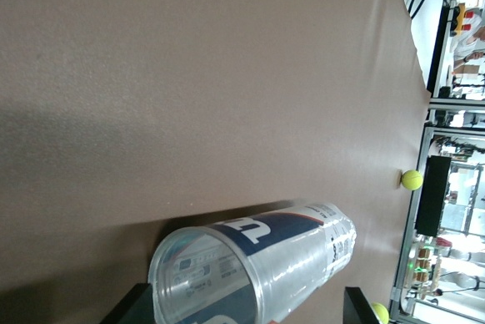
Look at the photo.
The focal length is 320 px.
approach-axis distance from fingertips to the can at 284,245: 5 cm
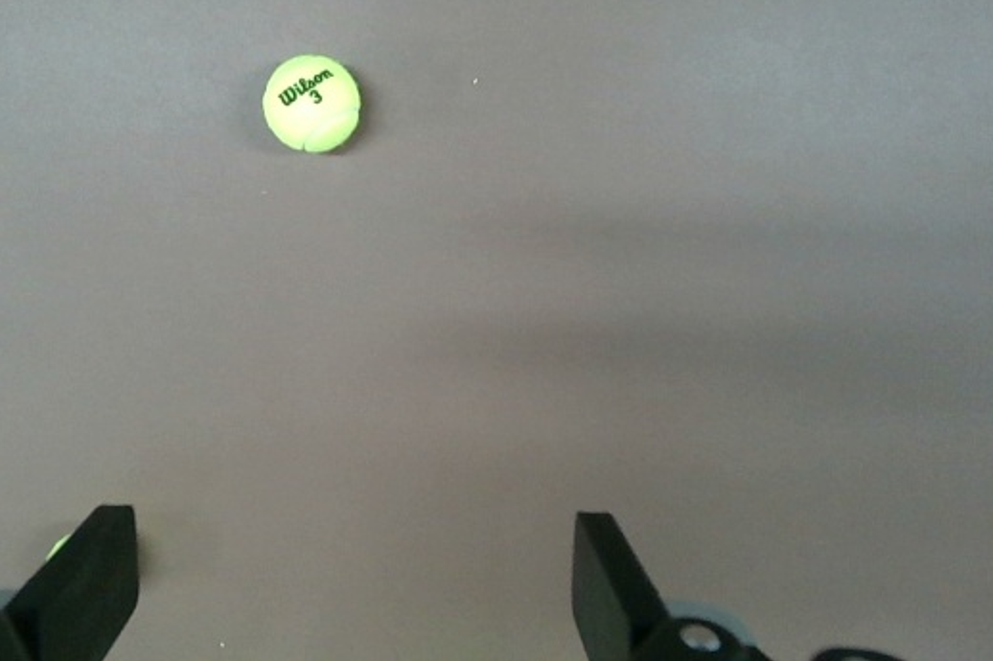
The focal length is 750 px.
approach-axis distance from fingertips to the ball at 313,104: 36 cm
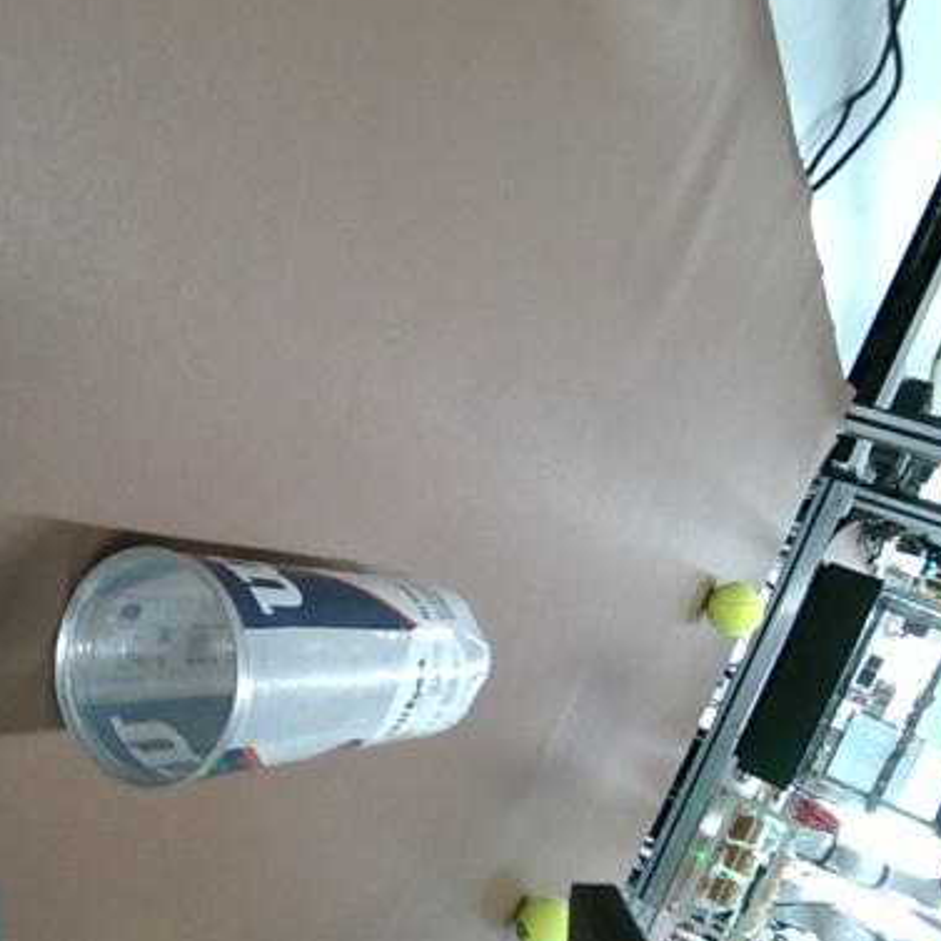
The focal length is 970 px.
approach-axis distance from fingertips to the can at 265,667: 15 cm
